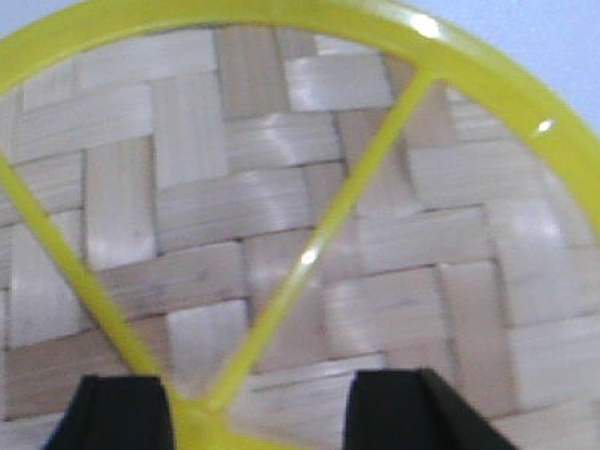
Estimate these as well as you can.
**Question:** distance camera the spot at (419,330)
Measure in cm.
**Answer:** 14.9

**Question:** I'd like the distance from the camera to the spot at (360,208). Measure in cm.
**Answer:** 15.4

**Question:** Distance of the spot at (394,342) from the lens? Measure in cm.
**Answer:** 14.7

**Question:** Looking at this photo, what's the depth of the spot at (568,195)? Measure in cm.
**Answer:** 16.2

**Question:** Between the spot at (419,330) and the spot at (236,303), how far is it? Measure in cm.
**Answer:** 3.7

**Question:** distance from the spot at (394,342) to the spot at (360,208)? Measure in cm.
**Answer:** 2.8

